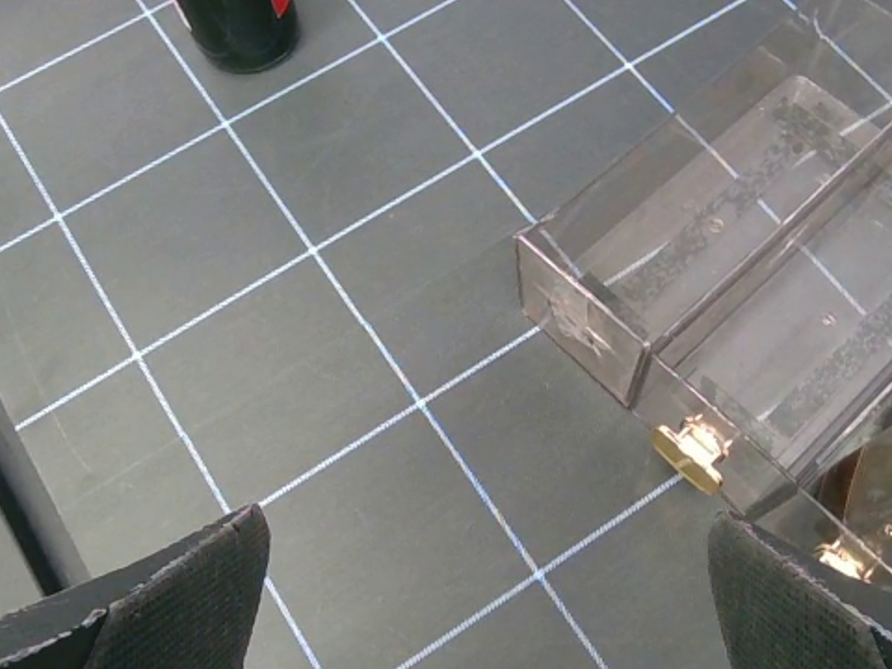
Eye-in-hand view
whats the distance to the small black-capped bottle seen at (246, 34) from the gripper fingers
[A] 39 cm
[B] 22 cm
[A] 39 cm
